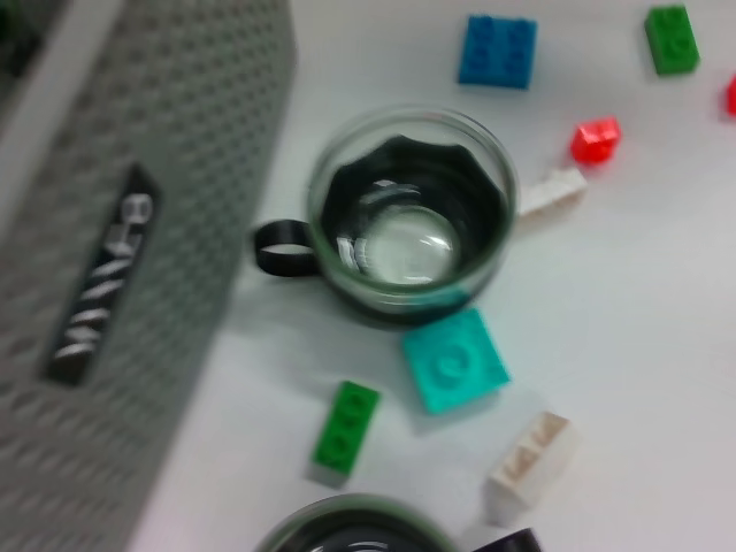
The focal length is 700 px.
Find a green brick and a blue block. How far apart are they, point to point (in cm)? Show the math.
Green brick: pixel (338, 447), depth ≈ 25.4 cm
Blue block: pixel (455, 365), depth ≈ 26.0 cm
Gap across the image ≈ 5.2 cm
Depth gap = 26.0 - 25.4 = 0.6 cm
Distance = √(gap across the image² + depth gap²) = √(5.2² + 0.6²) = 5.2 cm
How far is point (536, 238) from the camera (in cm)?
29.0
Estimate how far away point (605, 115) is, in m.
0.309
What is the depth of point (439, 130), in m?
0.274
